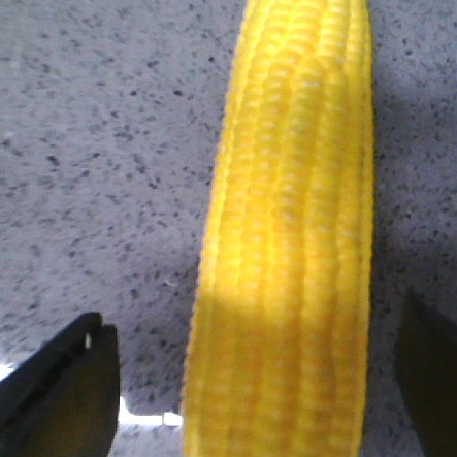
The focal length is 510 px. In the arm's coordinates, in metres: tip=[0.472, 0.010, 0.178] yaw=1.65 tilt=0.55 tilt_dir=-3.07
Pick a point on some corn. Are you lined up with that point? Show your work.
Corn: pixel (274, 388)
Spot straight below the gripper: (257, 342)
Error right in the image ~ 0.004 m
Error up in the image ~ -0.011 m
Image right, in the arm's axes = (cos(yaw), sin(yaw)) = (cos(1.65), sin(1.65)) = (-0.079, 0.997)
Image up, in the arm's axes = (-sin(yaw), cos(yaw)) = (-0.997, -0.079)
Move = error right * image right + error up * image up = 0.004 * (-0.079, 0.997) + (-0.011) * (-0.997, -0.079) = (0.011, 0.005) m
Goal = tip + move = (0.472, 0.010) + (0.011, 0.005) = (0.483, 0.015) m
Length of the move = sqrt(0.011**2 + 0.005**2) = 0.012 m
Lined up (within 0.02 m)? 0.012 < 0.02, so yes
